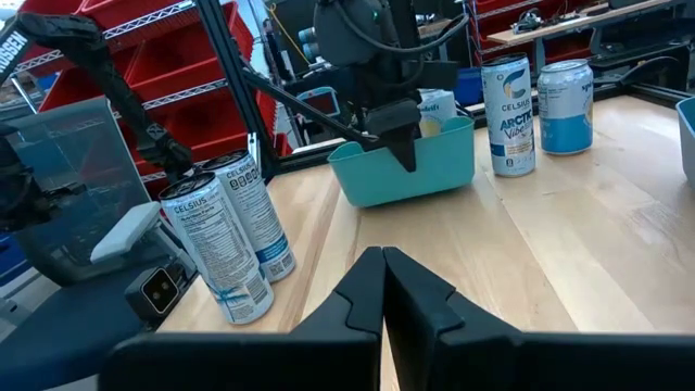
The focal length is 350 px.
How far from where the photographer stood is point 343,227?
0.50 metres

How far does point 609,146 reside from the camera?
19.56 inches

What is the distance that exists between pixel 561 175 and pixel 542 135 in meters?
0.09

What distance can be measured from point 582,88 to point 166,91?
180.3 centimetres

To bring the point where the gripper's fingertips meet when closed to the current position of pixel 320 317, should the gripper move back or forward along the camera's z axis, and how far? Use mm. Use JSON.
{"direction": "back", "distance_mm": 46}

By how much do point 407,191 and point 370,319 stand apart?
422mm

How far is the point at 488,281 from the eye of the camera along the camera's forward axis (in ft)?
1.08

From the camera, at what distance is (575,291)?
0.29 meters

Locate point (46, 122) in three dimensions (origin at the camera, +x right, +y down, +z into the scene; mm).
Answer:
(-981, -246, 1130)

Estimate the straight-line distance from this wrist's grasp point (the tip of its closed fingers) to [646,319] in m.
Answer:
0.26

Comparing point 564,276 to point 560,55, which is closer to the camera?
point 564,276

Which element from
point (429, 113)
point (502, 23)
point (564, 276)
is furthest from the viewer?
point (502, 23)

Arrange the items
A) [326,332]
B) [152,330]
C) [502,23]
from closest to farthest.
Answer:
[326,332] → [152,330] → [502,23]

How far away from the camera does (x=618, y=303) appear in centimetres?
27.1

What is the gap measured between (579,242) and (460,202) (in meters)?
0.16

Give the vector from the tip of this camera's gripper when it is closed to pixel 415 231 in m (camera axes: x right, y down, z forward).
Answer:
(0.073, 0.024, 0.331)

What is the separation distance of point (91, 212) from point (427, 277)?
4.894ft

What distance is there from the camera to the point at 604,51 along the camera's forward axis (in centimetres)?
298.2

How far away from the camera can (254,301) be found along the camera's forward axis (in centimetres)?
36.4

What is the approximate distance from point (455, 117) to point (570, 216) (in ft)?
0.82

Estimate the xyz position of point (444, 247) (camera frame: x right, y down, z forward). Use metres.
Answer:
(0.108, 0.055, 0.396)

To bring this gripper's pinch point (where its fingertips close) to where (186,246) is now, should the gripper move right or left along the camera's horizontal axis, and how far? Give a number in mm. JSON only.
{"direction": "left", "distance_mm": 163}

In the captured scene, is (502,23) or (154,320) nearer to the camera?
(154,320)

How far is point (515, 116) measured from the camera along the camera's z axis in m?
0.46

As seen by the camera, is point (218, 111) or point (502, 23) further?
point (502, 23)

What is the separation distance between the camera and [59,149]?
1.16 meters

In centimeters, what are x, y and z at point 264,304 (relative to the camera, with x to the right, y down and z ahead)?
(-8.9, 11.3, 37.3)
